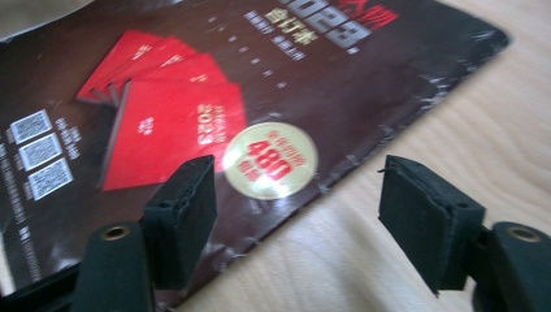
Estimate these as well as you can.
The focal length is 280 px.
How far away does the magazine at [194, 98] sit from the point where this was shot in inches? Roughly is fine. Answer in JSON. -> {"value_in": 6}
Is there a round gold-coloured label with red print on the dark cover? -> Yes, there is one.
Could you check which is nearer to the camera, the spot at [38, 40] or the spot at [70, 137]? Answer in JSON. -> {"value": "spot at [70, 137]"}
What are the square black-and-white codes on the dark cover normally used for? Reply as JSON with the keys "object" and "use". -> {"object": "QR codes", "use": "scanning with a phone to open a link or information"}
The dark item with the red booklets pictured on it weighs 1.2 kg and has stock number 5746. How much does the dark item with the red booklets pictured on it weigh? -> It weighs 1.2 kg.
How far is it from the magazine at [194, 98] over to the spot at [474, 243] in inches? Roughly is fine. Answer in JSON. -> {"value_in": 5}
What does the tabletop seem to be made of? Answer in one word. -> Wood
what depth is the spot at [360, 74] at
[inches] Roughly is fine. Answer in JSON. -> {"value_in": 6}
